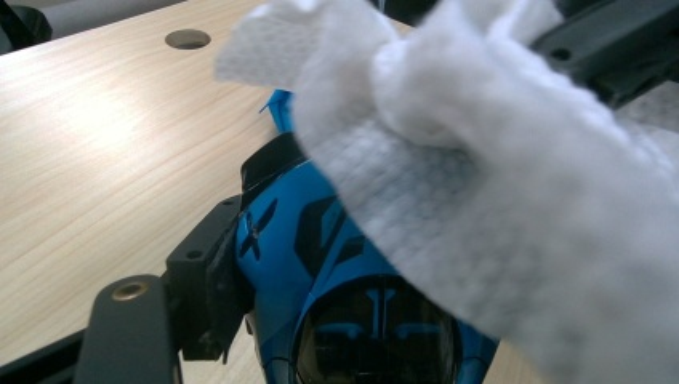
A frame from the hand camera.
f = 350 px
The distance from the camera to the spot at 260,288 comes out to 7.7cm.
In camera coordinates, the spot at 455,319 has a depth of 7.5cm.
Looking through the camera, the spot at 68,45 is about 35.9cm away.
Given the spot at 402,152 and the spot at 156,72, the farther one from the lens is the spot at 156,72.
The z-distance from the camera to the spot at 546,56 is 6.1cm.
